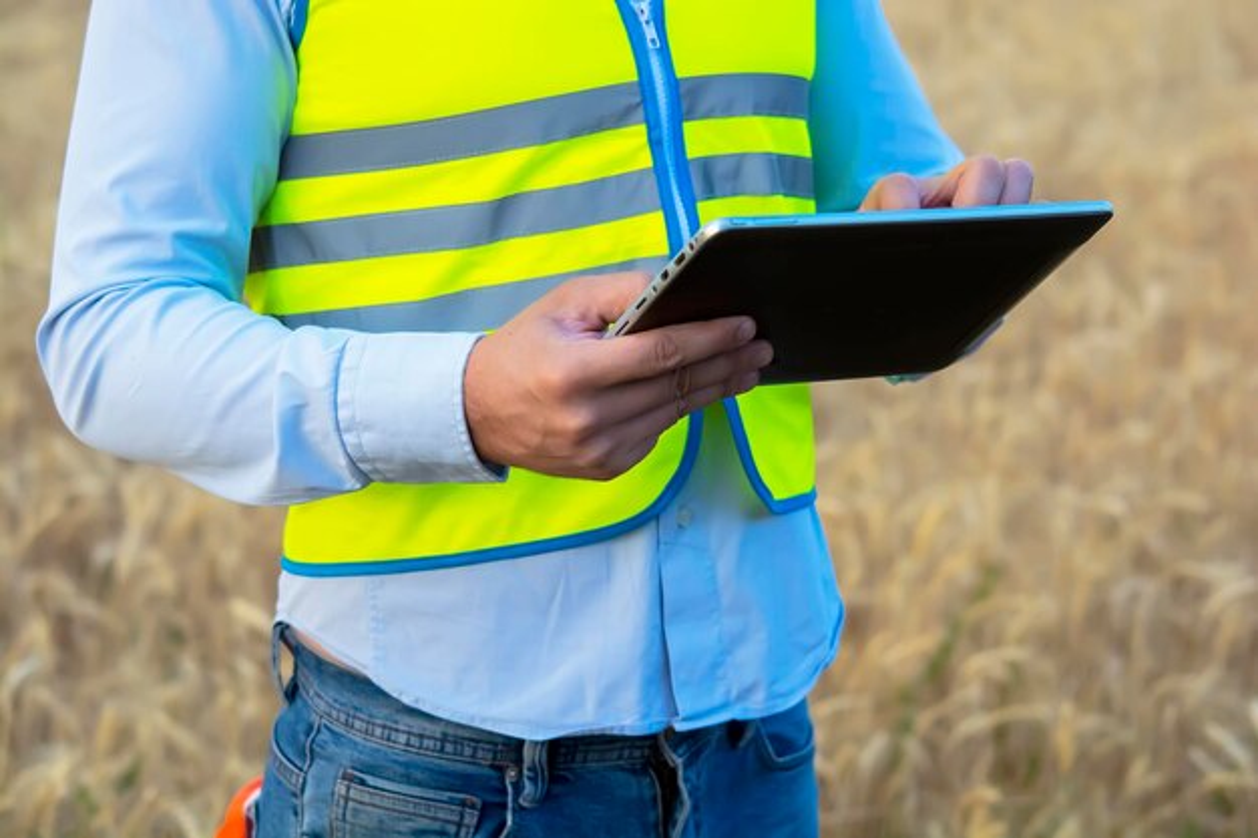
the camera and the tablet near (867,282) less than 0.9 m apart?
no

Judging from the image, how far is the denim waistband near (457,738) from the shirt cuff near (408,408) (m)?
0.25 m

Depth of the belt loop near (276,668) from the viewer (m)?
1.96 m

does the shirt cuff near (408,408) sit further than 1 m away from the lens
yes

